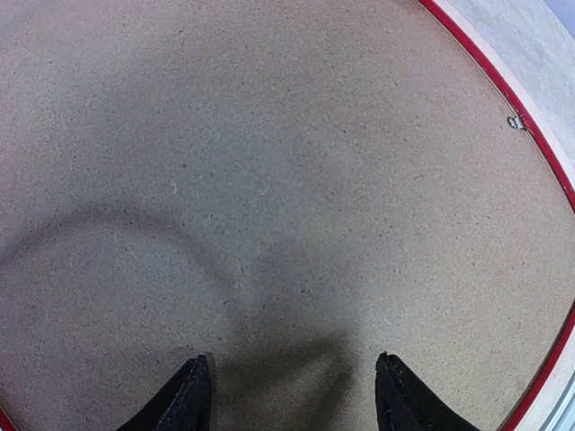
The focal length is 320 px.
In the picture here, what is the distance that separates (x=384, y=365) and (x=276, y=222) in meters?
0.06

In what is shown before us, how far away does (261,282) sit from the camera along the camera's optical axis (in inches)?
4.27

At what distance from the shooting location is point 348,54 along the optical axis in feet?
0.45

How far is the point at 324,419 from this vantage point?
4.01 inches

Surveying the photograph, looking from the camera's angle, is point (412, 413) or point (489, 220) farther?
point (489, 220)

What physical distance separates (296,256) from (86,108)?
10.4 cm

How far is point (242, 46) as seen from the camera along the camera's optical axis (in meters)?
0.13

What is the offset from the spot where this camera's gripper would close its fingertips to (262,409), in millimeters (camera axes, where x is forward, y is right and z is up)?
(5, -10, -19)

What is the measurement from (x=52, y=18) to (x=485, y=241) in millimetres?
250

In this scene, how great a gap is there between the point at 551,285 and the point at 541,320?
0.87 inches

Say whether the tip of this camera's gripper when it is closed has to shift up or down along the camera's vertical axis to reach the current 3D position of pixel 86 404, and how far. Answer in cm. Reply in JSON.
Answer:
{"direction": "down", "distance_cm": 1.9}

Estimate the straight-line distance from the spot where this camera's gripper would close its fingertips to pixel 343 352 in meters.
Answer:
0.02

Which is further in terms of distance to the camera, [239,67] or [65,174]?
[239,67]

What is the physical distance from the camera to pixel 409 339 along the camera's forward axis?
114 millimetres

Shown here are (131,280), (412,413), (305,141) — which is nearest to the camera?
(412,413)

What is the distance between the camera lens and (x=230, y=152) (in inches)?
4.54

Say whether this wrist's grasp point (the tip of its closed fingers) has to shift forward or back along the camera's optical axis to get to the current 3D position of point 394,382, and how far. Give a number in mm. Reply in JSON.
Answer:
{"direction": "back", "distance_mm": 19}

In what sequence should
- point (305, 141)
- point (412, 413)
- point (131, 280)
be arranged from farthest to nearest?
point (305, 141), point (131, 280), point (412, 413)

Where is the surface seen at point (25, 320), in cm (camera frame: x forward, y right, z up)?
(8.7, -10.0, -4.0)

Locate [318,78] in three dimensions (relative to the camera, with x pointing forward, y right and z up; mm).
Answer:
(130, 13, 60)

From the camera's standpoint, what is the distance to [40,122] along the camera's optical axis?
0.10 meters

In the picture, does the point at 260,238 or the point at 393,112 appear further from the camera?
the point at 393,112

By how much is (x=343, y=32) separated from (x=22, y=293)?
18.5 cm

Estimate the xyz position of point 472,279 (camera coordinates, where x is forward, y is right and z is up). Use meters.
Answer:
(0.126, 0.083, -0.029)

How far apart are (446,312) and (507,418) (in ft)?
0.27

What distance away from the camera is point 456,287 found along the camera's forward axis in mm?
123

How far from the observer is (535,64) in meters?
0.20
